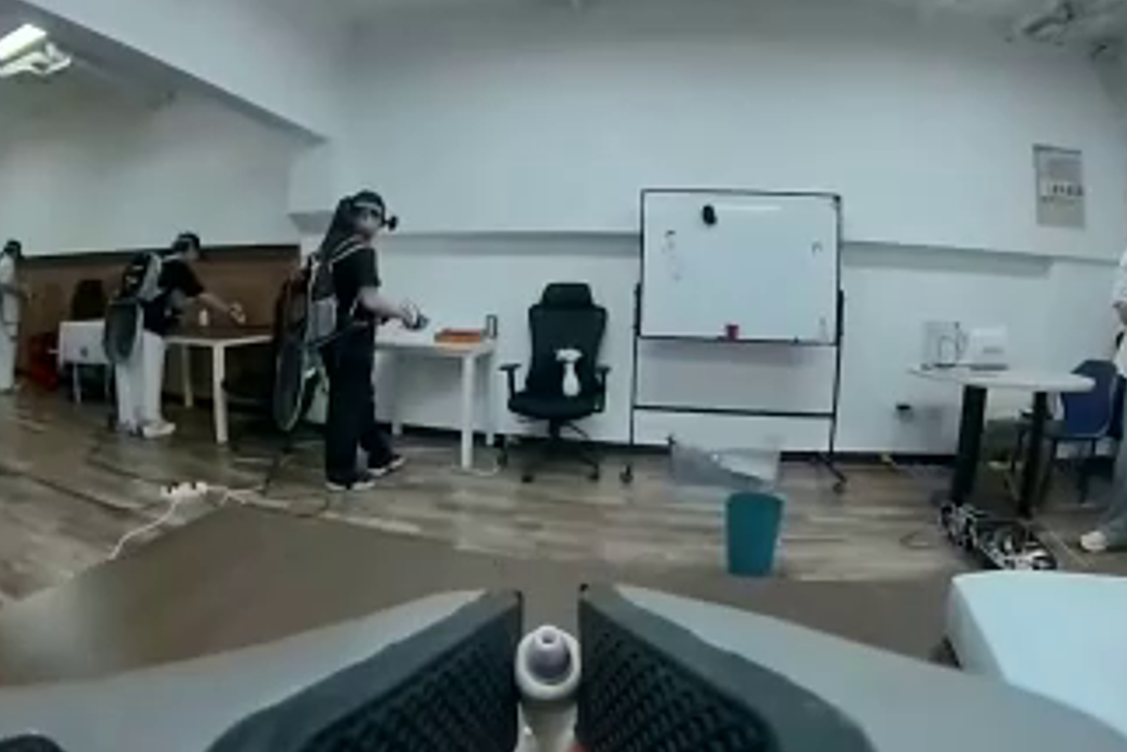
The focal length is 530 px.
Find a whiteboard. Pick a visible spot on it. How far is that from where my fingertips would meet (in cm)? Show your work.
Where the fingertips would meet: pixel (527, 572), depth ≈ 10.7 cm
Whiteboard: pixel (729, 264), depth ≈ 300.5 cm
Ahead = object depth − fingertip depth = 300.5 − 10.7 = 289.8 cm
Right of the fingertips ≈ 100.0 cm
Down from the fingertips ≈ -40.9 cm
Total distance = √(ahead² + right² + down²) = √(289.8² + 100.0² + (-40.9)²) = 309.3 cm
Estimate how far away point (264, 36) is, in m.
2.617
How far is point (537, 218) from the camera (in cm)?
335.7
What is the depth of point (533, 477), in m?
2.973
